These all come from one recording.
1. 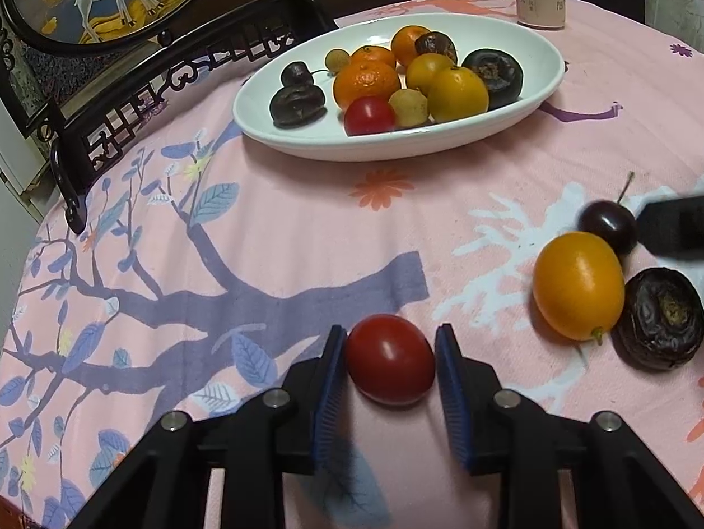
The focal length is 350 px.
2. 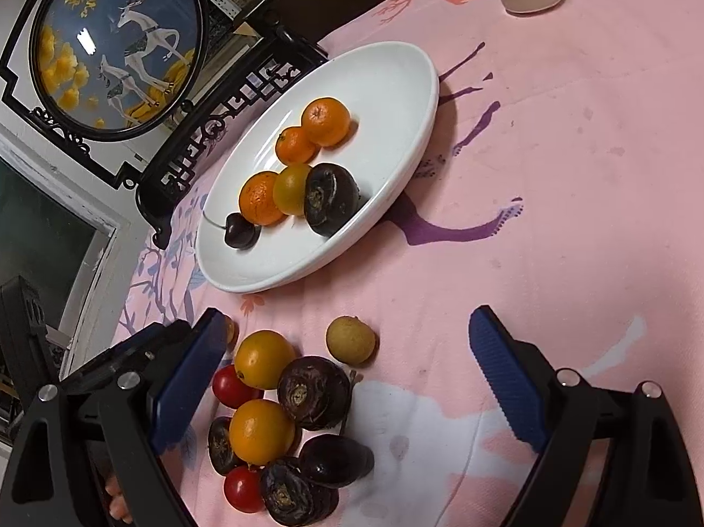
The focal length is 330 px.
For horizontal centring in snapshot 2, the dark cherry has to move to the right.
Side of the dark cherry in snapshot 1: right.
